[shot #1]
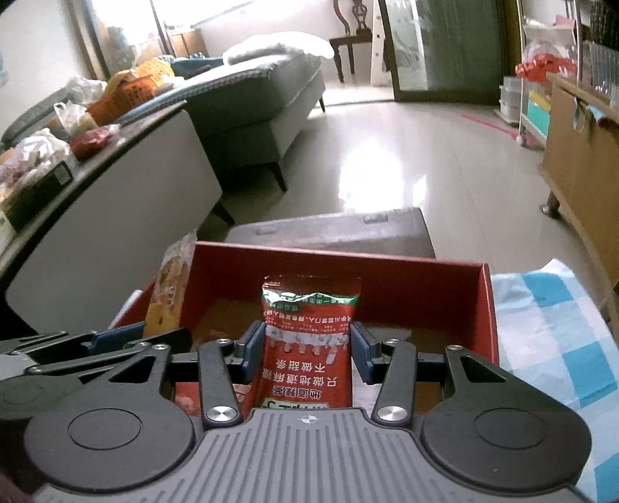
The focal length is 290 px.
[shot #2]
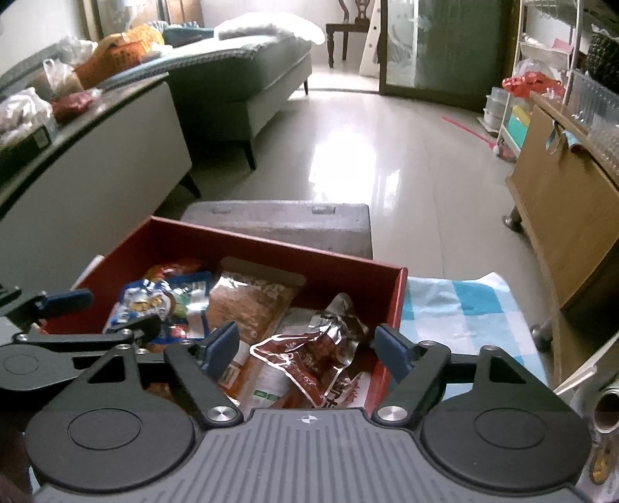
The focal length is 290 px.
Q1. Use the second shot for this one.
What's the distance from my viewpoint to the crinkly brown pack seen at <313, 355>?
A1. Around 20.2 cm.

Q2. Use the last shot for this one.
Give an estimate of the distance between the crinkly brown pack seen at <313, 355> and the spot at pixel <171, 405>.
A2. Best guess: 15.5 cm.

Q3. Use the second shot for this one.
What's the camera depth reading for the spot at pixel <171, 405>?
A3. I'd estimate 5.5 cm.

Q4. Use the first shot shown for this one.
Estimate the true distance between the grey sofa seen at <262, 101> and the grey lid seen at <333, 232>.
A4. About 51.9 cm, straight-line.

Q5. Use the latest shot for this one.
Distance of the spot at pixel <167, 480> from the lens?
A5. 3.4 cm from the camera.

